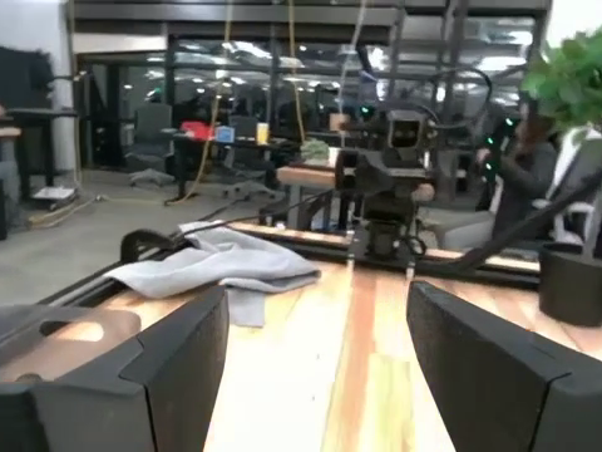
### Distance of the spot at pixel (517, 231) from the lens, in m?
~0.72 meters.

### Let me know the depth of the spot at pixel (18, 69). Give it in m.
~3.76 meters.

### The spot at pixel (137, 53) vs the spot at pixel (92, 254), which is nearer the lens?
The spot at pixel (92, 254).

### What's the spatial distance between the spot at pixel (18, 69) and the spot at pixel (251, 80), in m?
~2.41 meters.

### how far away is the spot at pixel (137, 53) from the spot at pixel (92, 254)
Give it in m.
~3.16 meters.

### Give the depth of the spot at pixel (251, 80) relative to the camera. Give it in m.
~4.84 meters.

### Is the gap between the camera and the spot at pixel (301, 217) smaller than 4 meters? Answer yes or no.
Yes.

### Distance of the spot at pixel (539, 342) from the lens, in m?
~0.07 meters.

